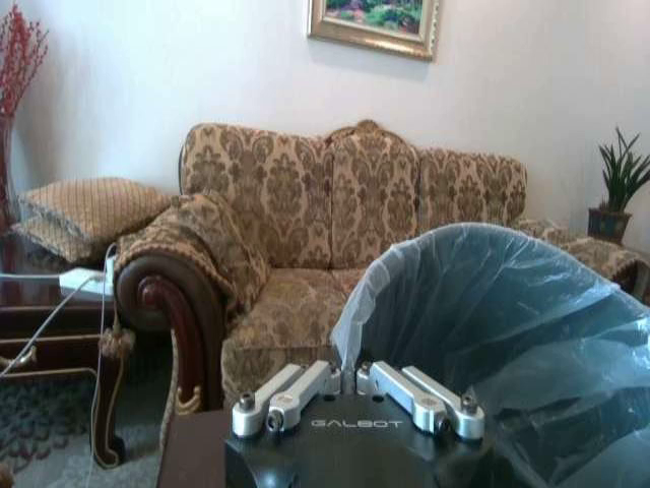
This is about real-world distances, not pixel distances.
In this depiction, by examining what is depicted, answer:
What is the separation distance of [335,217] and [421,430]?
1.70 m

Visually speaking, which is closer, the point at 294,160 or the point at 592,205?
the point at 294,160

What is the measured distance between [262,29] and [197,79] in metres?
0.42

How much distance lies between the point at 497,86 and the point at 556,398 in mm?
2472

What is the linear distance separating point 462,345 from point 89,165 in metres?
2.04

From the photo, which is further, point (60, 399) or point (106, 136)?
point (106, 136)

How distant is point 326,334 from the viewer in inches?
48.09

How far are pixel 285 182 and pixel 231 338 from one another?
75.5 cm

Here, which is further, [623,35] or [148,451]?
[623,35]

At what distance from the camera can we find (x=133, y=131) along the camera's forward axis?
1763 millimetres

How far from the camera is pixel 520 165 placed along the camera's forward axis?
2104mm

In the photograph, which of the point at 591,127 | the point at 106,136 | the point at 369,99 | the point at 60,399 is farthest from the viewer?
the point at 591,127

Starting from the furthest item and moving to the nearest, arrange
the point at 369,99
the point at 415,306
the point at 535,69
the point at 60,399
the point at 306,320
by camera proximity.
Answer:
the point at 535,69 → the point at 369,99 → the point at 60,399 → the point at 306,320 → the point at 415,306

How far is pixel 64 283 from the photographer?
3.772 ft

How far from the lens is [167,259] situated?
1059 mm

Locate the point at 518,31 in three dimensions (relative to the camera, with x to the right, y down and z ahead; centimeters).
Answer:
(131.4, -111.3, 227.9)

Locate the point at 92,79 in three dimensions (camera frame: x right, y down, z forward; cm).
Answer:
(-120.8, -63.2, 167.7)

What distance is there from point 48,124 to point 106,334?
1.14 m

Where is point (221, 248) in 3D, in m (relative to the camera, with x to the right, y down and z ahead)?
(-0.405, 0.009, 1.243)

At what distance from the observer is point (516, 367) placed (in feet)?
0.87

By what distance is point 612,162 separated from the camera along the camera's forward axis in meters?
2.45

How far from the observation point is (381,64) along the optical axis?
2075 mm

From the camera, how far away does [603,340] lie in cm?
23.2
